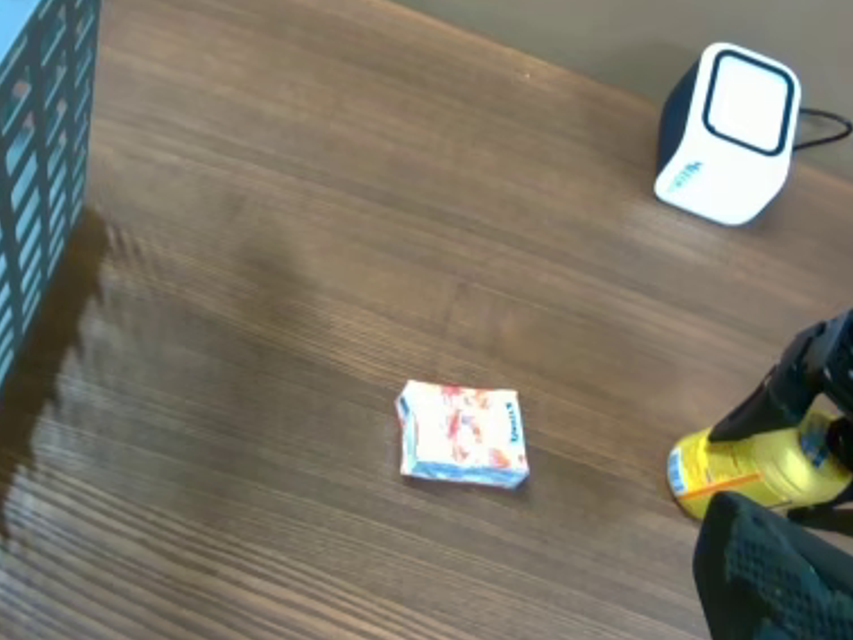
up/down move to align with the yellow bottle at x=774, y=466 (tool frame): down 0.19 metres
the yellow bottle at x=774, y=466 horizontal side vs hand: right
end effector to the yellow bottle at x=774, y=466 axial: 0.24 metres
